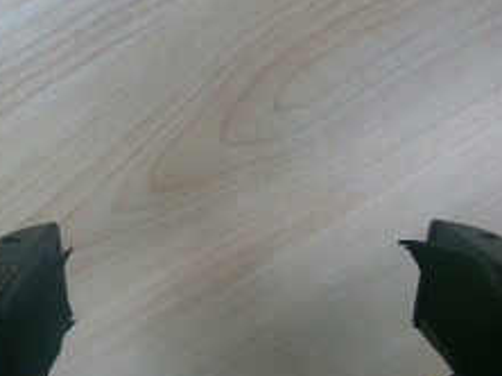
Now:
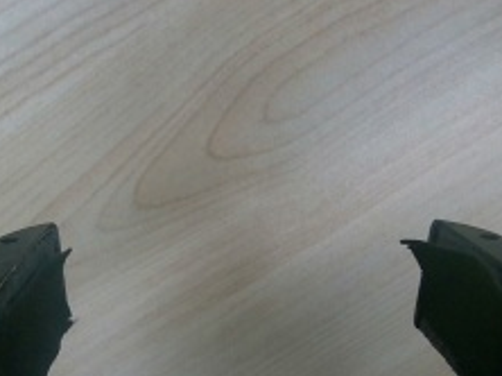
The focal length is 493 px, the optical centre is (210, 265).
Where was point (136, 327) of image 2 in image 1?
[148, 307]
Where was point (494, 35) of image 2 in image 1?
[493, 32]
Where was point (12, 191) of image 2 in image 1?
[32, 171]
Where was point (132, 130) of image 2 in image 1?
[149, 114]
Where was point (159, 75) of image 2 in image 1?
[176, 63]
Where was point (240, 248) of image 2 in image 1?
[250, 231]
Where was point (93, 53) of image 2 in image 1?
[115, 40]
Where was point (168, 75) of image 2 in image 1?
[185, 63]
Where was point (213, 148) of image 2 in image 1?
[226, 134]
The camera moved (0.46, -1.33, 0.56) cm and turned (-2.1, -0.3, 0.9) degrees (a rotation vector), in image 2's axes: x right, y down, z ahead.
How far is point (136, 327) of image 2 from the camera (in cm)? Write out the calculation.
Same point in image 1: (148, 307)
Lens distortion: small
Without the rotation = (148, 307) rotated by (2.1, 0.3, -0.9) degrees = (151, 290)
Parallax in y = 290 - 327 = -37 px
Pixels from centre = 290 - 265 = 25 px
Depth = (focal length * move down - pixels from centre * move ahead) / parallax = (493 * (-1.33) - 25 * 0.56) / (-37) = (-655.69 - 14) / (-37) = -669.69 / (-37) = 18.1 cm
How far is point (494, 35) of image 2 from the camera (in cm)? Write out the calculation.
Same point in image 1: (493, 32)
Lens distortion: small
Without the rotation = (493, 32) rotated by (2.1, 0.3, -0.9) degrees = (498, 4)
Parallax in y = 4 - 35 = -31 px
Pixels from centre = 4 - 265 = -261 px
Depth = (focal length * move down - pixels from centre * move ahead) / parallax = (493 * (-1.33) - (-261) * 0.56) / (-31) = (-655.69 - (-146.16)) / (-31) = -509.53 / (-31) = 16.4 cm
